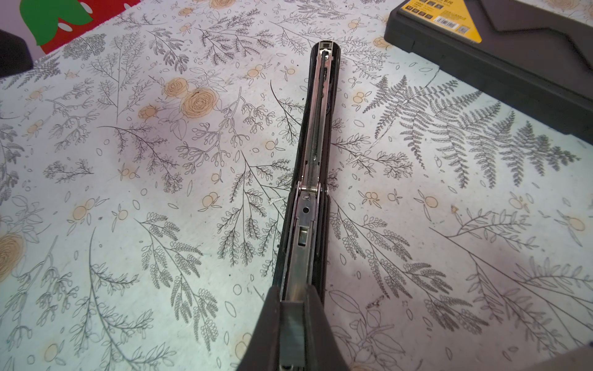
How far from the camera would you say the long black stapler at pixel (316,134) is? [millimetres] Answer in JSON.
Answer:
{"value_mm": 156}
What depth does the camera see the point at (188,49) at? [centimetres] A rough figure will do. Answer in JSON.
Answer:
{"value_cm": 26}
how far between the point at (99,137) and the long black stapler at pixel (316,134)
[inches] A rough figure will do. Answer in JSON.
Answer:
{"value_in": 9}
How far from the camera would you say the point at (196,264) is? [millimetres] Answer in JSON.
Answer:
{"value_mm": 152}
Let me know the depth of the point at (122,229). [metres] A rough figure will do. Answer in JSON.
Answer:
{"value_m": 0.17}
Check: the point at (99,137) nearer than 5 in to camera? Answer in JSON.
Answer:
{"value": false}
